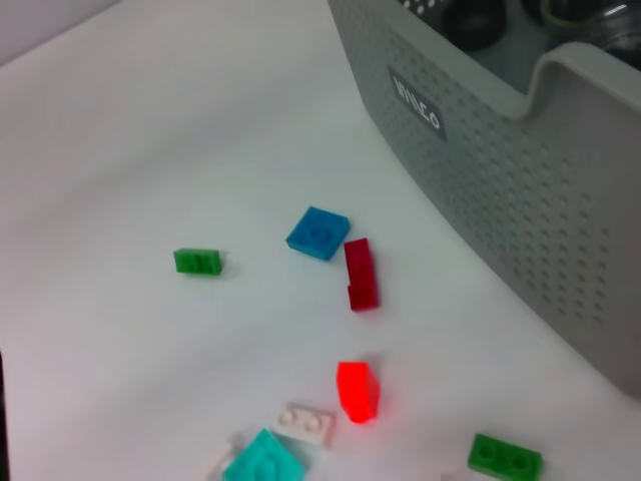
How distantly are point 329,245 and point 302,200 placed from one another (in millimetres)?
57

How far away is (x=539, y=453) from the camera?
28.6 centimetres

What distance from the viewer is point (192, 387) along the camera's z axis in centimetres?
37.4

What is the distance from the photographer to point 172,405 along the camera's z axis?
0.371 metres

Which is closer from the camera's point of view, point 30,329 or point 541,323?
point 541,323

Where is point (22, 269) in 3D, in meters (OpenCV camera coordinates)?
(-0.244, 0.020, 0.492)

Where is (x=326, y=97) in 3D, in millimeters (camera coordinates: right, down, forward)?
(0, -121, 502)

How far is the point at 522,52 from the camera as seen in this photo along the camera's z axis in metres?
0.456

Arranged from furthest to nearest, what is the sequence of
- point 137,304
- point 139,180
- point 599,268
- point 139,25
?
1. point 139,25
2. point 139,180
3. point 137,304
4. point 599,268

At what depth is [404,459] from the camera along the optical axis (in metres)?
0.309

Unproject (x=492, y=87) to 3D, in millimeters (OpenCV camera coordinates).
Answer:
(60, -56, 219)

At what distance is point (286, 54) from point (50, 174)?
24.2 cm

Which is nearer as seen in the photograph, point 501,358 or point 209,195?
point 501,358

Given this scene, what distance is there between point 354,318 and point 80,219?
0.268 meters

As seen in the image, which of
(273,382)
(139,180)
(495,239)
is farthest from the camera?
(139,180)

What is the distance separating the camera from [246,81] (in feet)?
1.808

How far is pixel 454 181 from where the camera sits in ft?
1.048

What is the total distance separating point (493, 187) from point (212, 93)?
1.154 feet

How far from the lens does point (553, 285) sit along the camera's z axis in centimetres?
27.7

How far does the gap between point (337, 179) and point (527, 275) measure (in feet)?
0.597

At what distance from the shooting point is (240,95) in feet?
1.772

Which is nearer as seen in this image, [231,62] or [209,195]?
[209,195]

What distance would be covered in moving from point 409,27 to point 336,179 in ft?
0.632
